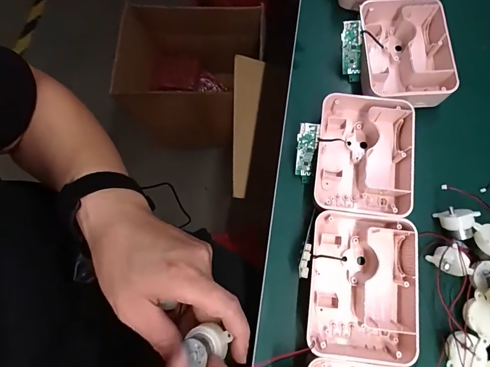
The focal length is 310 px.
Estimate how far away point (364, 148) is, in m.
0.319
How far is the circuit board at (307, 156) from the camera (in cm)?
34.1
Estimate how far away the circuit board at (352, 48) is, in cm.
38.0
